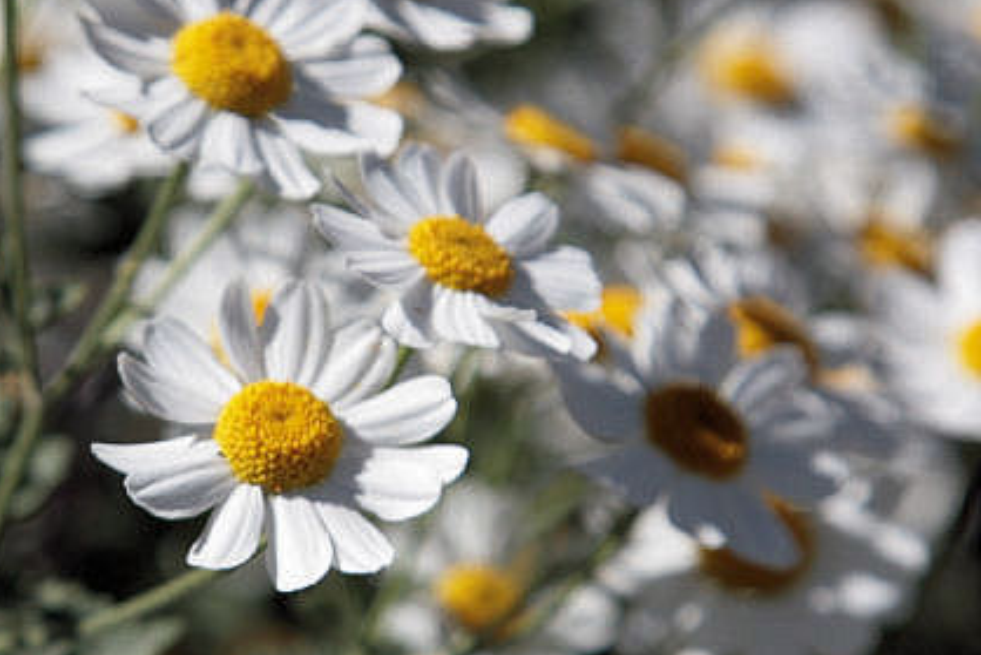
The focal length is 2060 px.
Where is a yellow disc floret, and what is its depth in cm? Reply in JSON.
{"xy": [278, 435], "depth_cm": 19.3}
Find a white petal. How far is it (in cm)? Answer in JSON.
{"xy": [404, 412], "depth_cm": 19.6}
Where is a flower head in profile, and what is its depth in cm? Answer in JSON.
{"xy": [282, 440], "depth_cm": 19.3}
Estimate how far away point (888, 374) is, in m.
0.26
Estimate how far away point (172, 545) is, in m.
0.28
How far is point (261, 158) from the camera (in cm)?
20.7
